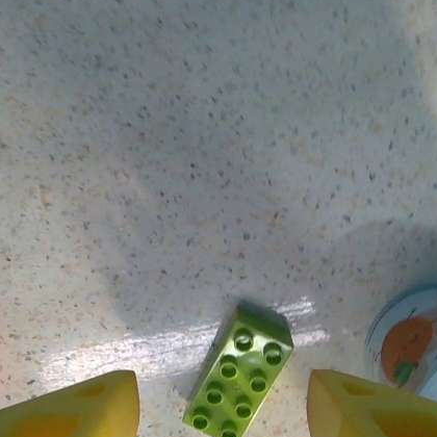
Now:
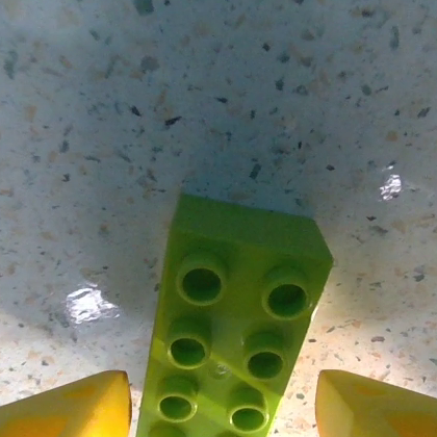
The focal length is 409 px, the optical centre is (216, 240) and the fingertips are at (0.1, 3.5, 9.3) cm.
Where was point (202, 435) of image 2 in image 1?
[216, 418]
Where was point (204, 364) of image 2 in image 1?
[231, 381]
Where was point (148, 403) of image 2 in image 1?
[202, 392]
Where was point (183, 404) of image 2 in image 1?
[218, 396]
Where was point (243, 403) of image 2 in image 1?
[243, 402]
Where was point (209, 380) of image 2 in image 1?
[230, 390]
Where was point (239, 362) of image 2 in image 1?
[246, 383]
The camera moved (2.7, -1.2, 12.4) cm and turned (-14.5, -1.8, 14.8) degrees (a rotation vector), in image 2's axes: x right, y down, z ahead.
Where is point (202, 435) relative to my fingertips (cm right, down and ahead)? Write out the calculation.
Match in image 1: (216, 418)
Lens distortion: small
Corrected for the turn = (216, 418) rotated by (14.5, 1.8, -14.8) degrees = (258, 299)
Shift in y = 299 - 435 = -136 px
Pixels from centre = 299 - 240 = 59 px
Depth = (focal length * move down - pixels from centre * move ahead) / shift = (409 * (-1.2) - 59 * 12.4) / (-136) = (-490.8 - 731.6) / (-136) = -1222.4 / (-136) = 9.0 cm
Right of the camera = (x - centre x) * depth / focal length = (202 - 216) * 9.0 / 409 = -0.3 cm
Down from the camera = (y - centre y) * depth / focal length = (435 - 240) * 9.0 / 409 = 4.3 cm
Offset = (right, down, depth) - fingertips = (-0.3, 4.3, 9.0) - (0.1, 3.5, 9.3) = (-0.4, 0.8, -0.3) cm
Between the fingers? yes
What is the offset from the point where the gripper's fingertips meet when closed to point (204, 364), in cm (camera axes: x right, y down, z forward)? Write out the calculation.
Match in image 1: (231, 381)
Lens distortion: small
Corrected for the turn = (231, 381) rotated by (14.5, 1.8, -14.8) degrees = (264, 264)
Shift in y = 264 - 364 = -100 px
Pixels from centre = 264 - 240 = 24 px
Depth = (focal length * move down - pixels from centre * move ahead) / shift = (409 * (-1.2) - 24 * 12.4) / (-100) = (-490.8 - 297.6) / (-100) = -788.4 / (-100) = 7.9 cm
Right of the camera = (x - centre x) * depth / focal length = (204 - 216) * 7.9 / 409 = -0.2 cm
Down from the camera = (y - centre y) * depth / focal length = (364 - 240) * 7.9 / 409 = 2.4 cm
Offset = (right, down, depth) - fingertips = (-0.2, 2.4, 7.9) - (0.1, 3.5, 9.3) = (-0.3, -1.1, -1.4) cm
Between the fingers? maybe
